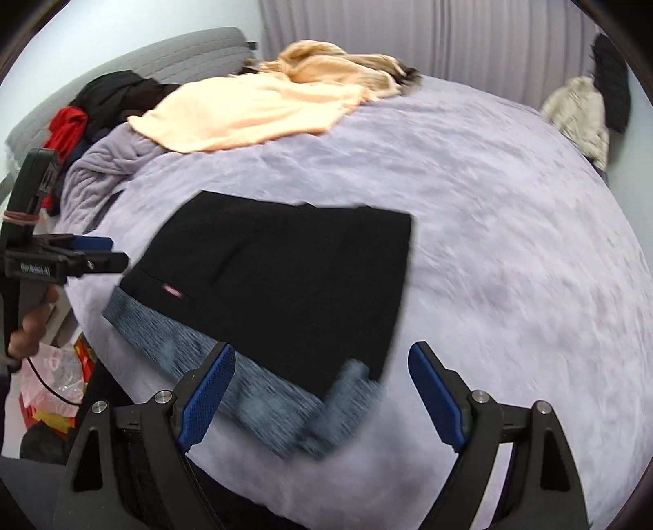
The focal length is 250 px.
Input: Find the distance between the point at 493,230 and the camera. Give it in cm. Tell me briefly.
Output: The point at 493,230 sits 25.6 centimetres from the camera.
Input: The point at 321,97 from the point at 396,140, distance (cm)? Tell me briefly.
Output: The real-world distance between the point at 321,97 and the point at 396,140 is approximately 31.3 centimetres.
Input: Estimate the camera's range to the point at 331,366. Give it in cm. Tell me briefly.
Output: The camera sees the point at 331,366 at a depth of 13.9 centimetres.
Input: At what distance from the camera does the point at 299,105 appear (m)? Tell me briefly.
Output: Seen from the camera, the point at 299,105 lies at a depth of 0.551 metres.
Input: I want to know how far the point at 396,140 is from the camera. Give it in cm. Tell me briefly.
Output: Measured from the camera, the point at 396,140 is 41.4 centimetres away.
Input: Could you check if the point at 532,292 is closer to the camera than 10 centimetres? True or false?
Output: False.
